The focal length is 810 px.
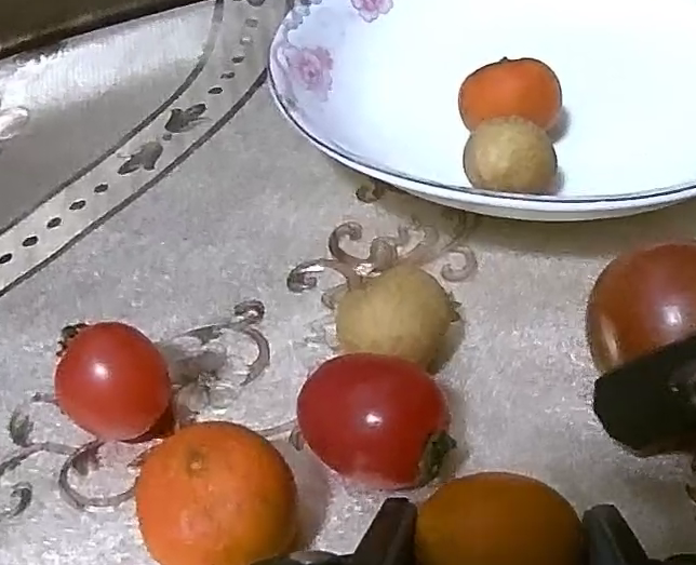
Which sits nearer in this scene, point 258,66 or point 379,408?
point 379,408

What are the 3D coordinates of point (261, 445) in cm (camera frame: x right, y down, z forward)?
(-1.8, 3.3, 16.2)

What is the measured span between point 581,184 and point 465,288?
49mm

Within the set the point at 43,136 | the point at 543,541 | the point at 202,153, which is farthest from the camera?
the point at 43,136

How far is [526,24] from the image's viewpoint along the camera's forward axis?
11.56 inches

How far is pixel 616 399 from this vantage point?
15.5 cm

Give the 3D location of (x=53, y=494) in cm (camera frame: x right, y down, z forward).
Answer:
(-7.5, 5.1, 18.7)

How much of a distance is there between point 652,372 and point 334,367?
0.223 ft

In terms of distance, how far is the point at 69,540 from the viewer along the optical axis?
0.177 meters

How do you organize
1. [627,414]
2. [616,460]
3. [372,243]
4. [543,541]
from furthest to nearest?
[372,243] → [616,460] → [627,414] → [543,541]

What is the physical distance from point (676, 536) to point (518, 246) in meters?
0.096

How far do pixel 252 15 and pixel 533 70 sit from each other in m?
0.147

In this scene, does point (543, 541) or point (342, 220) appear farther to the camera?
point (342, 220)

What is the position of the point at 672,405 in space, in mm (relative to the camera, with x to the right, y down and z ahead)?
(60, 23, 140)

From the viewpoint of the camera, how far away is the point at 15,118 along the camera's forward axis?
1.008ft

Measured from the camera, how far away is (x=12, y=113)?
310 millimetres

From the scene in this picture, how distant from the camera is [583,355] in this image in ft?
0.640

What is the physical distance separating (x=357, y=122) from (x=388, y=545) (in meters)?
0.160

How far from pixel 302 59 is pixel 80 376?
130 millimetres

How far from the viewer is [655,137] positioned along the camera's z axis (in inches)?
9.52

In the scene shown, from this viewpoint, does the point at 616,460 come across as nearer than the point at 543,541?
No

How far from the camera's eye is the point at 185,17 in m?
0.334

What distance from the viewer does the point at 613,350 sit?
0.539 feet
